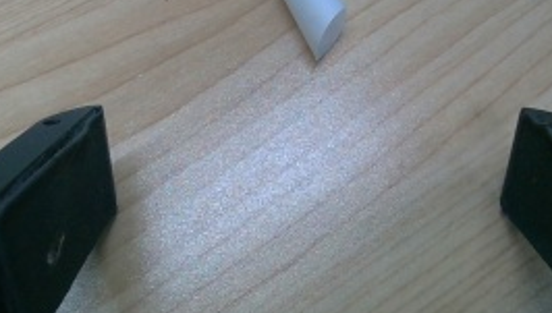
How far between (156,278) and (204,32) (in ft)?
0.207

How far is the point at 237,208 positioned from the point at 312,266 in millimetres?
21

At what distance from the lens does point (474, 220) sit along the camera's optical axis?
0.101 meters

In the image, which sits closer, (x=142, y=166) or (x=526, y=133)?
(x=526, y=133)

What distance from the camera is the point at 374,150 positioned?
0.107 meters

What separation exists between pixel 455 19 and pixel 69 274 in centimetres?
11.0

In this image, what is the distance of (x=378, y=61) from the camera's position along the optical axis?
115 mm

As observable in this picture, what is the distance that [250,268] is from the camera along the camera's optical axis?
0.318ft

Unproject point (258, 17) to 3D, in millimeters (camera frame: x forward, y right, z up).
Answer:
(120, -5, 38)

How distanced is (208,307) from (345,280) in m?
0.029

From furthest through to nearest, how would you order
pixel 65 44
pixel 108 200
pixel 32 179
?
pixel 65 44
pixel 108 200
pixel 32 179

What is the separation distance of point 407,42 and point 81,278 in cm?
9.7

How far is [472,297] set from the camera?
9.5 centimetres

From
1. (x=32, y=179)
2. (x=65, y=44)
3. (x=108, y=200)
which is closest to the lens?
(x=32, y=179)

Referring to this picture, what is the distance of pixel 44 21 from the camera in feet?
0.390

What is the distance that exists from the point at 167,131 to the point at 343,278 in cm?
5.3

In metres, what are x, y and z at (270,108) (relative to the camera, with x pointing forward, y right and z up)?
(0.110, -0.001, 0.012)

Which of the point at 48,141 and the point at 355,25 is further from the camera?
the point at 355,25

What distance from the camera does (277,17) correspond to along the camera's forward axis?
0.120 meters

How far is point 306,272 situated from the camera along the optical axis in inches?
3.81

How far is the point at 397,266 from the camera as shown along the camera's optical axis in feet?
0.319

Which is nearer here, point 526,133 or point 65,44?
point 526,133

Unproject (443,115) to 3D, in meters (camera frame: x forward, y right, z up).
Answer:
(0.110, 0.041, 0.010)
